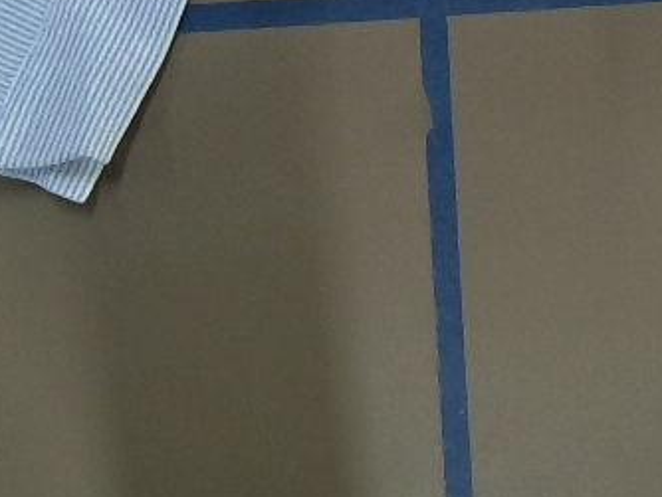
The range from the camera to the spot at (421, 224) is thirty-two centimetres.
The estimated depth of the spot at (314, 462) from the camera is thirty-four centimetres.
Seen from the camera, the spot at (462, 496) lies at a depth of thirty-three centimetres.
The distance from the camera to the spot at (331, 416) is thirty-four centimetres.
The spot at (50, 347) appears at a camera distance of thirty-five centimetres.
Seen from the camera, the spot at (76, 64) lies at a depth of thirty-three centimetres.
